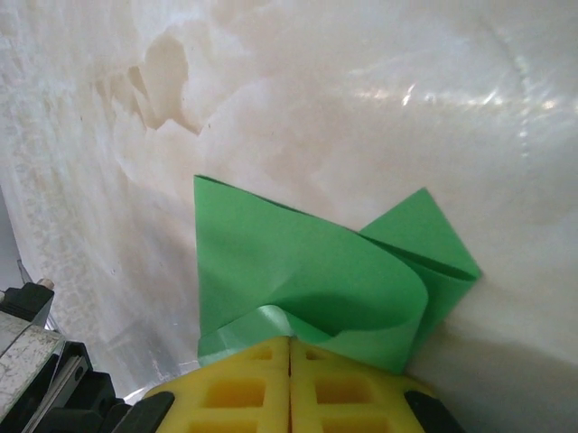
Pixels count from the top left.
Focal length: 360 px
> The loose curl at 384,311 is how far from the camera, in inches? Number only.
2.8
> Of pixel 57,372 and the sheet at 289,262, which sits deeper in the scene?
pixel 57,372
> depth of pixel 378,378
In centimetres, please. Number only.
6.9
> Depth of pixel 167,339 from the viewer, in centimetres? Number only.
16.5
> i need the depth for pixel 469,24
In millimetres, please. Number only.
48
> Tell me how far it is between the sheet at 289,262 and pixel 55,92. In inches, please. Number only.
7.4
